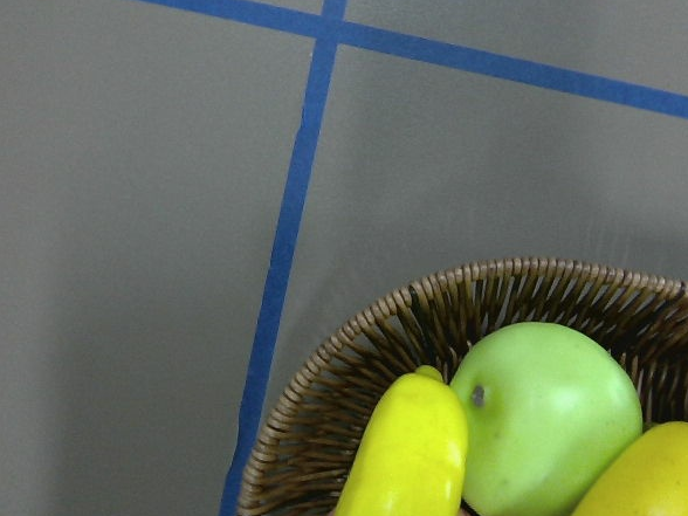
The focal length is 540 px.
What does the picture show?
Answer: A brown woven basket holding green and yellow fruit-like items sits on a grey surface marked with blue tape.
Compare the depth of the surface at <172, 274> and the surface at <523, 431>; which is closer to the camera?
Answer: the surface at <523, 431>
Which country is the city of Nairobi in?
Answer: Nairobi is in Kenya.
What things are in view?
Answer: A woven basket, a round green fruit, two yellow fruit-like items and blue tape lines on a grey surface.
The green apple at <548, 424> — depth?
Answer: 176 mm
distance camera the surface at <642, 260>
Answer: 244 mm
